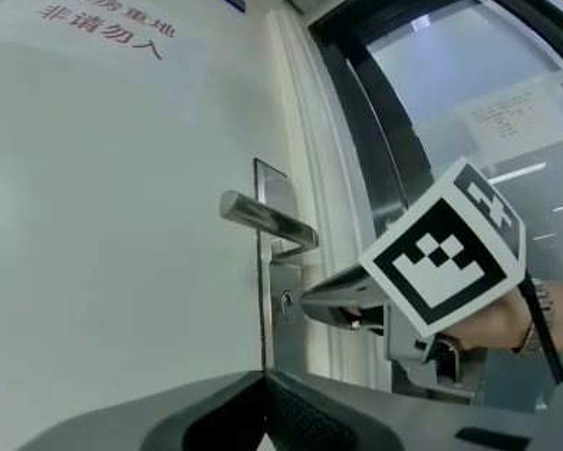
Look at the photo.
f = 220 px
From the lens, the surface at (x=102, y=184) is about 14.6 cm away.
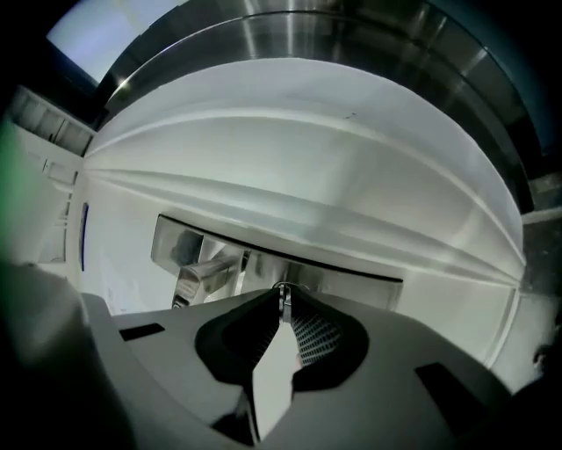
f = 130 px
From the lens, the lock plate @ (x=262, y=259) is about 12.3 cm away.
